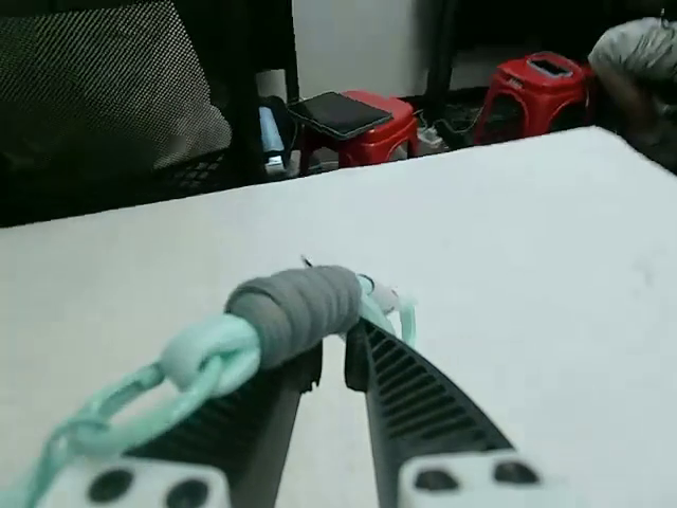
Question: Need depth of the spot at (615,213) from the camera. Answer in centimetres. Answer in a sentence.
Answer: The z-distance from the camera to the spot at (615,213) is 46.7 centimeters.

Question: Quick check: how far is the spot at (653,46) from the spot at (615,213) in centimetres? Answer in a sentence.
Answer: The Euclidean distance from the spot at (653,46) to the spot at (615,213) measures 93.4 centimeters.

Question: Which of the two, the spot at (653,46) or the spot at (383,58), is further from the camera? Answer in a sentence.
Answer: Of the spot at (653,46) and the spot at (383,58), the more remote from the camera is the spot at (383,58).

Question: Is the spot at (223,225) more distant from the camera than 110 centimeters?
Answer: No

